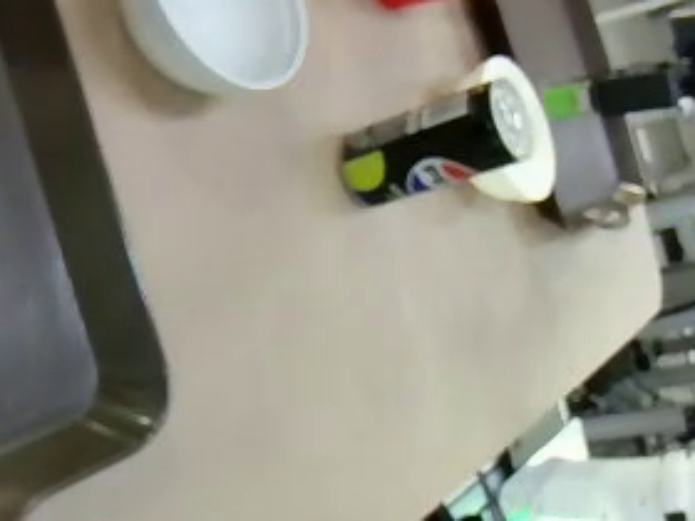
is the surface at x=93, y=127 behind the surface at x=1, y=497 depth-wise
Reply YES or NO.
Answer:
YES
What distance is the surface at x=507, y=363 from the camera at (millimetres)?
Answer:
704 mm
When you look at this photo, can you tell me which of the two, the surface at x=31, y=390 or the surface at x=649, y=489, is positioned farther away from the camera that took it?
Answer:
The surface at x=649, y=489
Please compute the straight-line distance between the surface at x=93, y=127 and the surface at x=649, y=489. Give it in millimetres.
Answer:
758 mm
